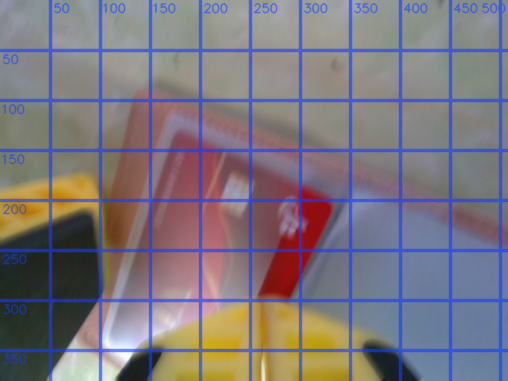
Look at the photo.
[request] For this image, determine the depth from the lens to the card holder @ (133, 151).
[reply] Roughly 11.1 centimetres.
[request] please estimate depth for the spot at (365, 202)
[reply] Maybe 9.0 centimetres.
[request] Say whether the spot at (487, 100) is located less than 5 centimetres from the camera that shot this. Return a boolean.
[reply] False
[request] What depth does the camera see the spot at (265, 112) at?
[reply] That's 9.9 centimetres.
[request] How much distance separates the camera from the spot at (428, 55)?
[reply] 8.4 centimetres, roughly.
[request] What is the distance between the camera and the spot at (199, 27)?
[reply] 10.2 centimetres.
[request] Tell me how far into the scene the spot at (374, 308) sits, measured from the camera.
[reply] 9.1 centimetres.
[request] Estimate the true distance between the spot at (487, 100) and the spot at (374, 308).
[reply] Roughly 6.5 centimetres in a straight line.
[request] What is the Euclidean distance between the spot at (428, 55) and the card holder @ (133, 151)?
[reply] I'd say 9.8 centimetres.
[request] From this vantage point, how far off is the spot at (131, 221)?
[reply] 11.1 centimetres.
